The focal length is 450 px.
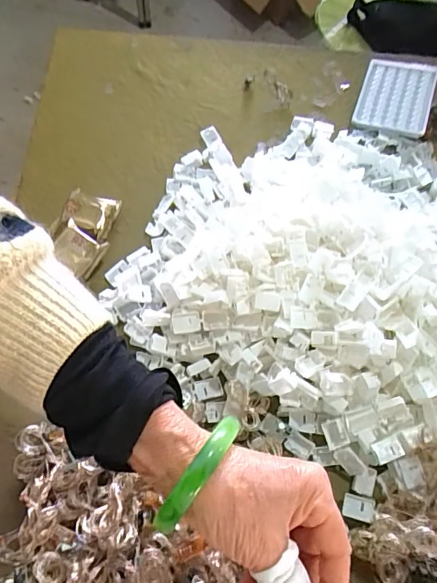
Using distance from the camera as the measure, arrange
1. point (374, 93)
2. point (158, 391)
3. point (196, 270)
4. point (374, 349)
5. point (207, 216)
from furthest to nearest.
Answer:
1. point (374, 93)
2. point (207, 216)
3. point (196, 270)
4. point (374, 349)
5. point (158, 391)

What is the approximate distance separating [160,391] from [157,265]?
25.9 cm

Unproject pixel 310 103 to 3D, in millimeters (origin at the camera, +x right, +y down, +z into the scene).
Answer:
(128, -259, 626)

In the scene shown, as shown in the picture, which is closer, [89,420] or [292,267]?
[89,420]

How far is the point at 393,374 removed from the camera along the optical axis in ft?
1.38

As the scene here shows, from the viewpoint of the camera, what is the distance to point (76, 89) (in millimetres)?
616

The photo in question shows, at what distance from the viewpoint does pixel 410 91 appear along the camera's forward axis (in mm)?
629

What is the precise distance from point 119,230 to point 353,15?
948 millimetres

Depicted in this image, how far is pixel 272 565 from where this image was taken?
23.5cm

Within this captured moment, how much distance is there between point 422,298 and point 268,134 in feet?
0.99

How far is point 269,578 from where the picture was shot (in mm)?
235

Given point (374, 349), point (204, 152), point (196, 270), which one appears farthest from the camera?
point (204, 152)

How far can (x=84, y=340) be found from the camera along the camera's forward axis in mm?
252

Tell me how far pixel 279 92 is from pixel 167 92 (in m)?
0.15

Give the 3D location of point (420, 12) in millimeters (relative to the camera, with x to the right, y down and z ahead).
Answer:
(479, -660, 1075)

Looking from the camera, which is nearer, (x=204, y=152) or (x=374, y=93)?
(x=204, y=152)

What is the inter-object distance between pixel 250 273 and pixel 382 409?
180 mm

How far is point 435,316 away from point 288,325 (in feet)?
0.46

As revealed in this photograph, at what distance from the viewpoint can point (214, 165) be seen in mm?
539

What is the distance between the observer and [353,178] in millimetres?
513

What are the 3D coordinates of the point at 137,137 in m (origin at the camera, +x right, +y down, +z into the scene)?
(-0.107, -0.203, 0.602)

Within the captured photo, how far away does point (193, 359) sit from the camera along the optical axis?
0.45 meters

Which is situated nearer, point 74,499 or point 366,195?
point 74,499
